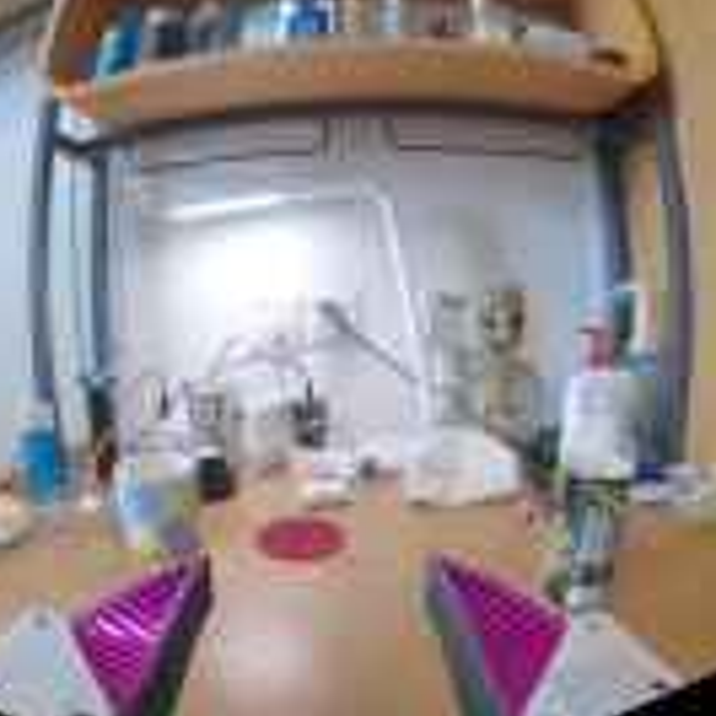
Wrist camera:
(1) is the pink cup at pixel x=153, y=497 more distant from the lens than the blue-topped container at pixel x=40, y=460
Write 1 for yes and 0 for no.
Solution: 0
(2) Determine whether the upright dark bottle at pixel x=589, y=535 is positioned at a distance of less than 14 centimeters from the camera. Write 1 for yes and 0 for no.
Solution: 0
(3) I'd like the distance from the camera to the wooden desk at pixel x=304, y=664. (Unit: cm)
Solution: 26
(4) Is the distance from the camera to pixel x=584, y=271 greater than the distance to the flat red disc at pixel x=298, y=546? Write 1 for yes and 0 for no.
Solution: 1
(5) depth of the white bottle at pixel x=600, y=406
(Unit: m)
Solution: 0.28
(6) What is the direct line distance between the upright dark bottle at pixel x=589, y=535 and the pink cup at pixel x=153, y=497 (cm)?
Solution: 36
